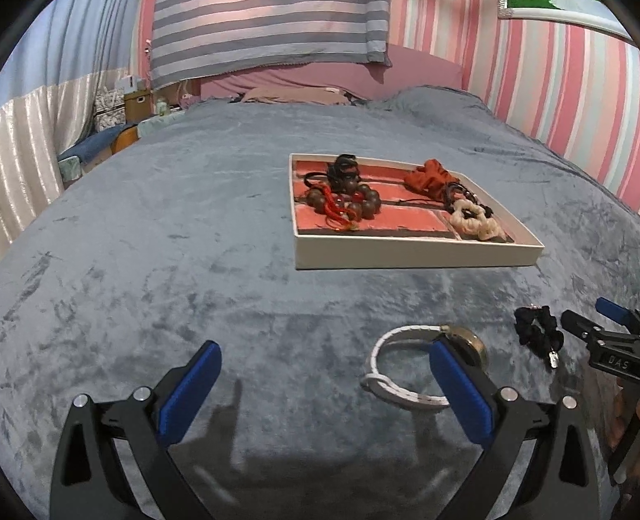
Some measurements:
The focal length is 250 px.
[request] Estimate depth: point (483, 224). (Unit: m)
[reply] 0.283m
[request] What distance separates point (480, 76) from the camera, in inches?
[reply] 48.9in
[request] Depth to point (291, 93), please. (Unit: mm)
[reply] 1332mm
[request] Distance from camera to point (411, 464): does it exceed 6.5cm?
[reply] yep
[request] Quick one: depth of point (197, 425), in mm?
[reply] 113mm
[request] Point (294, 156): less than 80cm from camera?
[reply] yep
